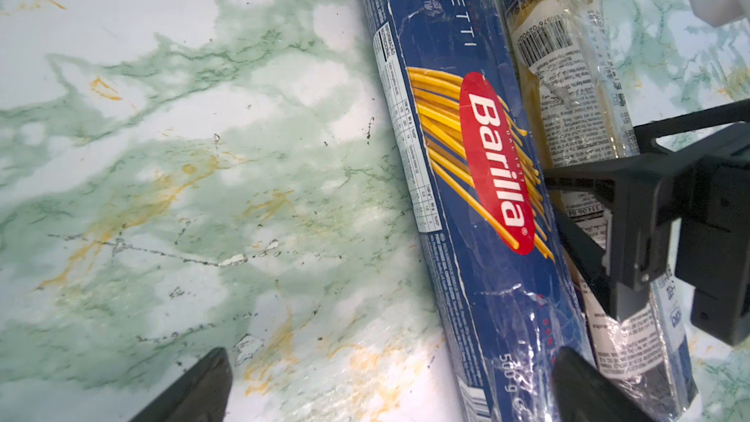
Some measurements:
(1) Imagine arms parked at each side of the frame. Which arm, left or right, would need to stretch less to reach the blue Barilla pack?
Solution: Right
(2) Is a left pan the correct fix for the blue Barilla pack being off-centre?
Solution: No
